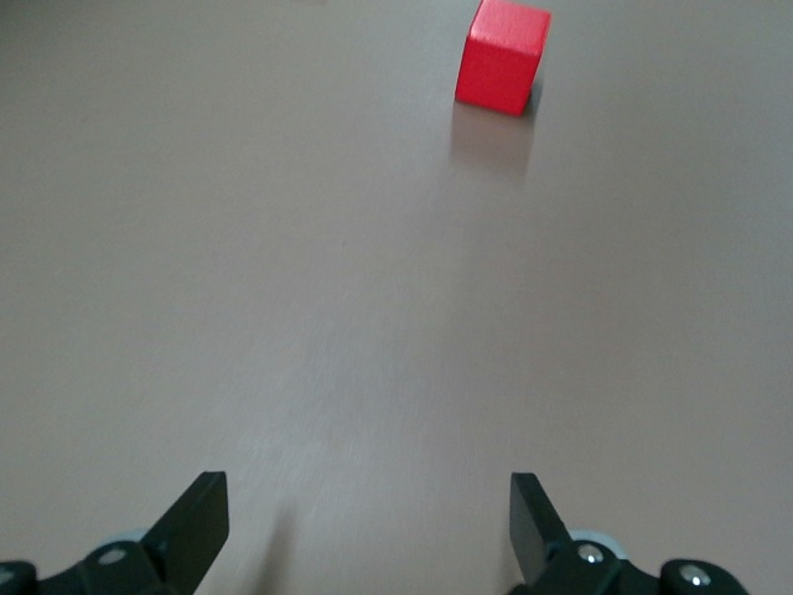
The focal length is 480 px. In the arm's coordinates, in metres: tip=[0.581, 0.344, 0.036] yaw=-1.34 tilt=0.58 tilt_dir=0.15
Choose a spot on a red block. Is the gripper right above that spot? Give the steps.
Red block: pixel (504, 42)
Spot straight below the gripper: (371, 496)
Gap right in the picture ≈ 0.079 m
Gap up in the picture ≈ 0.254 m
Picture right, in the arm's axes = (cos(yaw), sin(yaw)) = (cos(-1.34), sin(-1.34)) = (0.229, -0.973)
Picture up, in the arm's axes = (-sin(yaw), cos(yaw)) = (0.973, 0.229)
Move = gap right · picture right + gap up · picture up = 0.079 · (0.229, -0.973) + 0.254 · (0.973, 0.229) = (0.265, -0.019) m
Goal = tip + move = (0.581, 0.344) + (0.265, -0.019) = (0.846, 0.325) m
Length of the move = √(0.265² + (-0.019)²) = 0.266 m
Lined up (within 0.02 m)? 0.266 ≥ 0.02, so no
